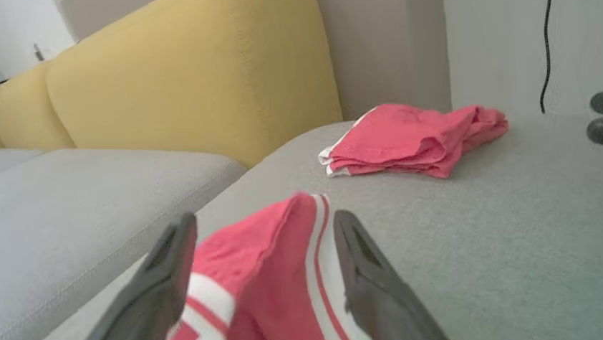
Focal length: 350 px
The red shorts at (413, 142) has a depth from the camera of 14 in.
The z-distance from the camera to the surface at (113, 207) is 23 in.
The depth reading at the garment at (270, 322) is 5 in.
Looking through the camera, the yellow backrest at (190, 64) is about 29 in away.
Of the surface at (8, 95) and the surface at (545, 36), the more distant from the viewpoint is the surface at (8, 95).
